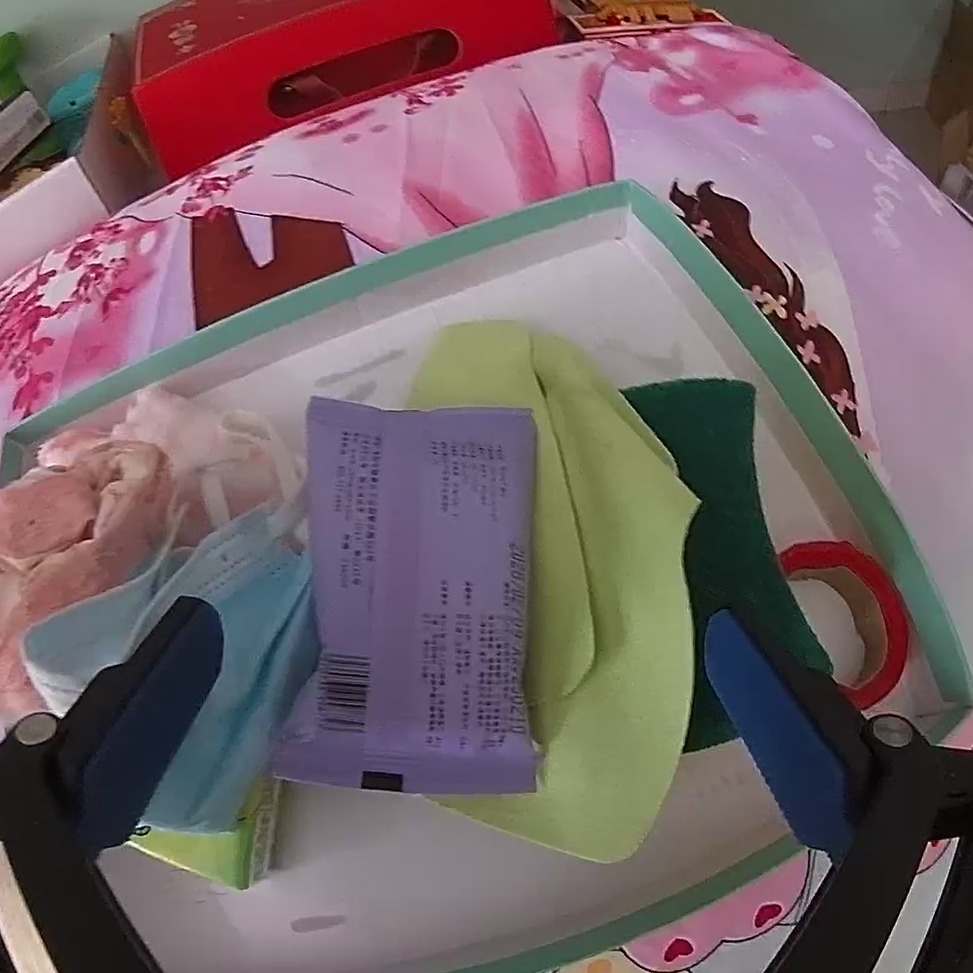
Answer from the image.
Query: Given a 3 inches finger opening, is the purple paper packet too wide?
Result: No
Query: Which way across the photo must the purple paper packet be dragged so that it reaches the lime cloth at x=613, y=508? Answer right or left.
Result: Right
Query: which way does the tray at x=385, y=901 move in the image to get to the lime cloth at x=613, y=508, up or down?
Result: Up
Query: For reaching the purple paper packet, does the tray at x=385, y=901 go up or down in the picture?
Result: Up
Query: in the image, relative to the tray at x=385, y=901, is the lime cloth at x=613, y=508 left or right?
Result: Right
